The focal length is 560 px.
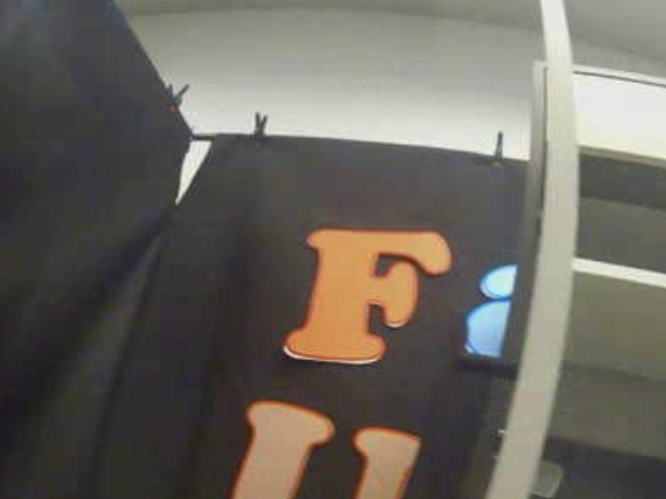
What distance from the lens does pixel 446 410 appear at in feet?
2.80

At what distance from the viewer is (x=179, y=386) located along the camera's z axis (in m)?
0.90

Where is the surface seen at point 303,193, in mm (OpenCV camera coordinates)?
(-59, -135, 1159)

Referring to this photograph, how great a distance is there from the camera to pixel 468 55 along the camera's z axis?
1939mm

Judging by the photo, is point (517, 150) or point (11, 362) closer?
point (11, 362)

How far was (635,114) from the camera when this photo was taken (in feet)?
1.89

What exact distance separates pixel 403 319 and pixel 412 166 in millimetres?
400

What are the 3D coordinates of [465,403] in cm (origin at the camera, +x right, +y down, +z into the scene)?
(22.5, 27.7, 85.7)

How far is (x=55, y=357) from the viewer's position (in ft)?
2.33

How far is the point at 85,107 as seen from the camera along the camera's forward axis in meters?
0.77

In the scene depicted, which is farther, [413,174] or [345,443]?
[413,174]

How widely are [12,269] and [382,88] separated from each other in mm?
1560

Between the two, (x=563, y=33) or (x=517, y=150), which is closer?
(x=563, y=33)

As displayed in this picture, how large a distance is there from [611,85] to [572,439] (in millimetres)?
513

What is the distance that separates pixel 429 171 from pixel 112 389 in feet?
2.60

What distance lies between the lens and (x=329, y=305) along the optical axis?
0.99 meters

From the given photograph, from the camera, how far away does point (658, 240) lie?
2.168 feet
